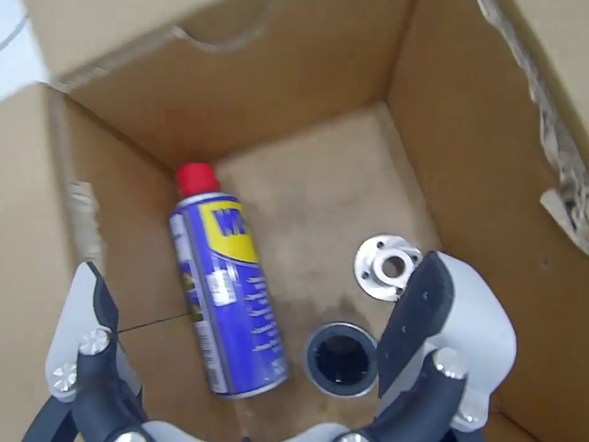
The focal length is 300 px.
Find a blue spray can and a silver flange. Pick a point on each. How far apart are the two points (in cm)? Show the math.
Blue spray can: at (230, 287), depth ≈ 22.7 cm
Silver flange: at (386, 264), depth ≈ 25.8 cm
Offset in the image plane ≈ 13.4 cm
Depth offset = 25.8 − 22.7 = 3.1 cm
Straight-line distance = √(offset in the image plane² + depth offset²) = √(13.4² + 3.1²) = 13.8 cm
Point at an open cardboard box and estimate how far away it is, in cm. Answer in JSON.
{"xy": [493, 149], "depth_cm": 15.0}
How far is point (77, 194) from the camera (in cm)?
16.5
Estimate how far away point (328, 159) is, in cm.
28.1
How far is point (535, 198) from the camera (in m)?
0.132
